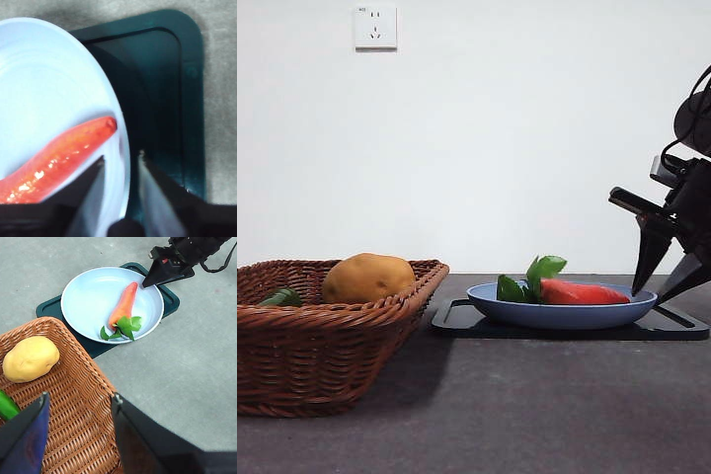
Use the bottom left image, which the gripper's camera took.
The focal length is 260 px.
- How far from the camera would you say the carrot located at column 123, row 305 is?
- 508 millimeters
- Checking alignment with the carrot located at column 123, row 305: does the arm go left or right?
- right
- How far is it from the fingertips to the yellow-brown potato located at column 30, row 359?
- 293 millimeters
